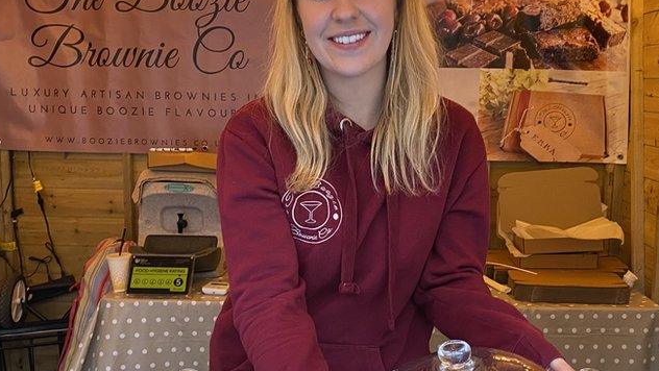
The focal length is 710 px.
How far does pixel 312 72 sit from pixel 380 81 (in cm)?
13

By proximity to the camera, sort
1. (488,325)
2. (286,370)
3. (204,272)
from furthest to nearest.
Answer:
(204,272) > (488,325) > (286,370)

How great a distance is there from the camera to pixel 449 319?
134cm

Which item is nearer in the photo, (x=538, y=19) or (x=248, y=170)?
(x=248, y=170)

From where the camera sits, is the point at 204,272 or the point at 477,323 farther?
the point at 204,272

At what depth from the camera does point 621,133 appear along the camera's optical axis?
310 cm

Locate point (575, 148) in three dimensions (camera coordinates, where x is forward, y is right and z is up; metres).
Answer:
(3.14, 1.11, 0.17)

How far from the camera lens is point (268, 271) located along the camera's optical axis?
3.97ft

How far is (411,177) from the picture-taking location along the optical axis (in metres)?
1.33

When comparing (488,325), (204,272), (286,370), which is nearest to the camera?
(286,370)

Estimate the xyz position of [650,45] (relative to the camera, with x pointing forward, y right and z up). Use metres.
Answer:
(2.95, 1.36, 0.60)

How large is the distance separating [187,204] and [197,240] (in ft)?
0.58

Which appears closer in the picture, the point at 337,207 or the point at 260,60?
the point at 337,207

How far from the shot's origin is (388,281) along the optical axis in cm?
132

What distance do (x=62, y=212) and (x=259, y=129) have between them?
2469 mm

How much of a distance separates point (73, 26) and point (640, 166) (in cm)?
258

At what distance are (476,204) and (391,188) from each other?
0.20 m

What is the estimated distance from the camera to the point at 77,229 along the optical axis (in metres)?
3.49

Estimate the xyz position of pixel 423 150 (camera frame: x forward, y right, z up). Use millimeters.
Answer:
(1333, 179, 66)

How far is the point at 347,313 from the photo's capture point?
1328 mm

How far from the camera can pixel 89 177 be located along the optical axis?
11.3ft

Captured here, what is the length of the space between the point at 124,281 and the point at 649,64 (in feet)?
7.72

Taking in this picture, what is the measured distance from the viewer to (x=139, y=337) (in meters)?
2.74
